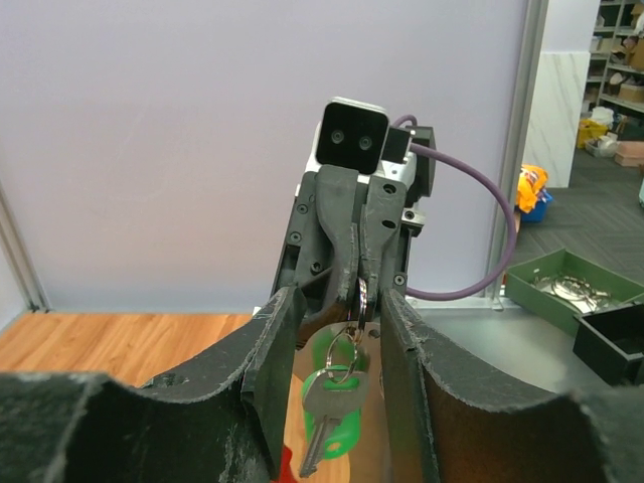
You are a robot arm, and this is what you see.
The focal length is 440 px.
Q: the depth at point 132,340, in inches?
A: 33.7
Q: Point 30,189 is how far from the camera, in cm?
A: 89.8
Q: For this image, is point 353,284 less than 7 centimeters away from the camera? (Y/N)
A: N
